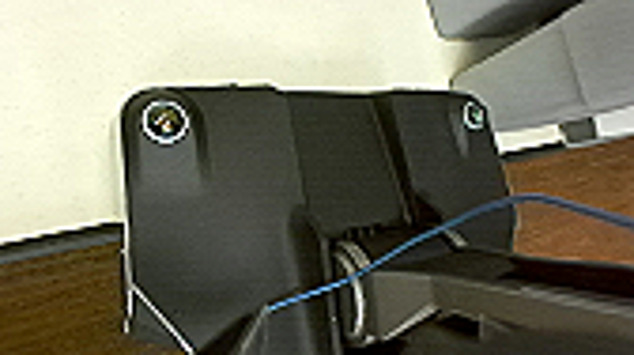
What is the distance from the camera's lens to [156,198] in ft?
1.358

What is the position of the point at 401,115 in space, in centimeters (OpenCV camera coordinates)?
(14.6, -10.6, 59.0)

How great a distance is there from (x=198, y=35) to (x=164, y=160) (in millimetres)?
436

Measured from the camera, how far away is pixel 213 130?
1.499ft

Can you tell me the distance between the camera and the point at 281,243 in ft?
1.463

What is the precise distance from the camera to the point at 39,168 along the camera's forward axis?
60.3 centimetres

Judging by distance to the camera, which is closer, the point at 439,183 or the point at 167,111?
the point at 167,111

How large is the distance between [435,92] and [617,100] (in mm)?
371

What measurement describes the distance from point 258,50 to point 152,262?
569 millimetres

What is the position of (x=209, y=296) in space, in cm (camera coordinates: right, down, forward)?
(-12.7, 14.2, 40.6)

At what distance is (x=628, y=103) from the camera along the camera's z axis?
679mm

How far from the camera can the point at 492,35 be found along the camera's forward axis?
111.5 cm

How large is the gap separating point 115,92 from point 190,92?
307mm

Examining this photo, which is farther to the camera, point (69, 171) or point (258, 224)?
point (69, 171)

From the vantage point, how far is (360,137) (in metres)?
0.589

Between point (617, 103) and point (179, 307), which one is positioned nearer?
point (179, 307)

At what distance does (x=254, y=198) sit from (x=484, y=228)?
414mm

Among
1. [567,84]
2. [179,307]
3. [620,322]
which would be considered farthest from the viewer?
[567,84]

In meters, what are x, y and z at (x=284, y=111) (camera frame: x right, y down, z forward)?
(-0.047, -0.096, 0.501)

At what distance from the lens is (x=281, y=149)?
1.588ft

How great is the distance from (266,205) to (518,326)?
1.017 ft

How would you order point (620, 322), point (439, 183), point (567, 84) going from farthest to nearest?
point (567, 84) > point (439, 183) > point (620, 322)

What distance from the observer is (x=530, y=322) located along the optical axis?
0.222 meters
